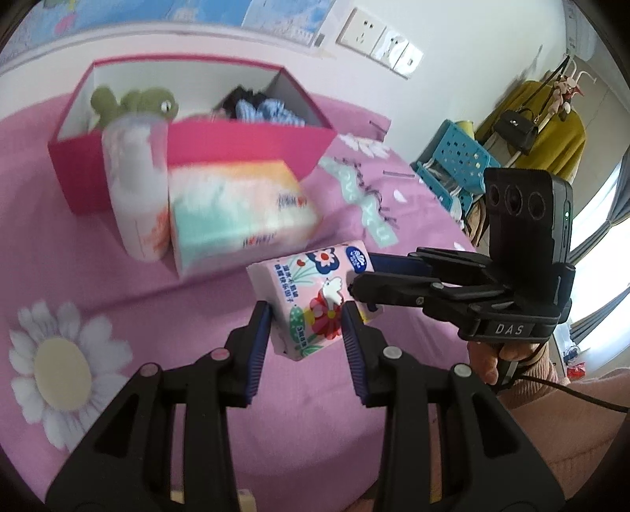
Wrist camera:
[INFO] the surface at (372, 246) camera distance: 30cm
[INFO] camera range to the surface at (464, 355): 26cm
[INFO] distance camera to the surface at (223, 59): 24cm
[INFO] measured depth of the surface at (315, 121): 26cm
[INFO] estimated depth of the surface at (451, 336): 27cm
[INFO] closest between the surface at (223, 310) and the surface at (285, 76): the surface at (223, 310)
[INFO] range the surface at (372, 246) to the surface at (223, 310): 20cm
